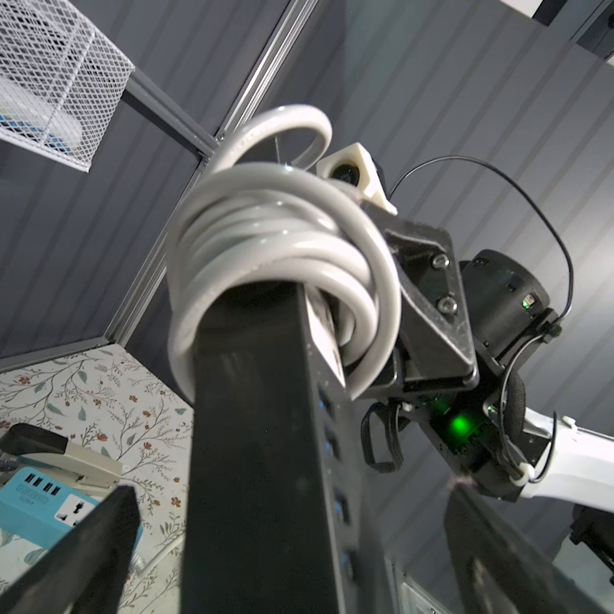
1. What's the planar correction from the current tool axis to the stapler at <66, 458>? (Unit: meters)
left: 0.275, down: 0.259
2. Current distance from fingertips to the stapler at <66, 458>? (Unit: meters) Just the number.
0.446
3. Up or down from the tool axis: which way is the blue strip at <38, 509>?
down
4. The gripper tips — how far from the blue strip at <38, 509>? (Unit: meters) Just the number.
0.418
